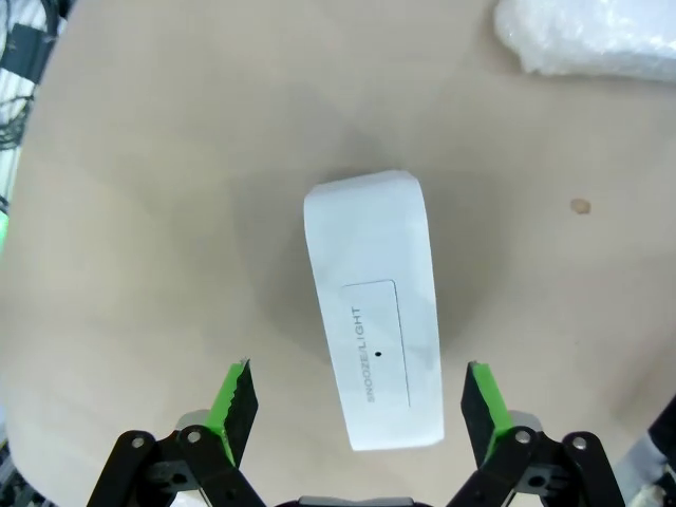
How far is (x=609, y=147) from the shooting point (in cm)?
19.2

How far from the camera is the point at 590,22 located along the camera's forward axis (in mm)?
108

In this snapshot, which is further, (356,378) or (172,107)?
(172,107)

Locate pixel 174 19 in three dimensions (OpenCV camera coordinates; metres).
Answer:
(-0.095, -0.141, 0.177)

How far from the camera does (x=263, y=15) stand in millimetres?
178

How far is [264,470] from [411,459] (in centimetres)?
11.7

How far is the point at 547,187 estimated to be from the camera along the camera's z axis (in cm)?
20.2

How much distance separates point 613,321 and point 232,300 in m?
0.266

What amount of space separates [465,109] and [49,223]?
0.919 ft

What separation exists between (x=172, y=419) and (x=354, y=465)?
5.70 inches

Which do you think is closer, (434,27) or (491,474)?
(491,474)

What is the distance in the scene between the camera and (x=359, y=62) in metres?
0.185

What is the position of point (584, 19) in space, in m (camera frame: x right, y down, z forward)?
(0.099, -0.098, 0.109)

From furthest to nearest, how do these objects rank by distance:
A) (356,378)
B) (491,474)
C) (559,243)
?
(559,243) > (356,378) > (491,474)

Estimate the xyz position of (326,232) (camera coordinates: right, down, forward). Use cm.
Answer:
(-0.4, -1.1, 14.3)

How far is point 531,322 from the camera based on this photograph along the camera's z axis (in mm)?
228

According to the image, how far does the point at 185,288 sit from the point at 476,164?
7.42 inches

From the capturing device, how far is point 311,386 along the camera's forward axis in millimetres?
245

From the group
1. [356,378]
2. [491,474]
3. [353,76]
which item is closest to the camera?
[491,474]

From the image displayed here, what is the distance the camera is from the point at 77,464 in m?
0.293

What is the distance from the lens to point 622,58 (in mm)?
120

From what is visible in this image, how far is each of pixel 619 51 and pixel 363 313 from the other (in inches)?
6.24

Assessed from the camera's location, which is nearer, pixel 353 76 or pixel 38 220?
pixel 353 76
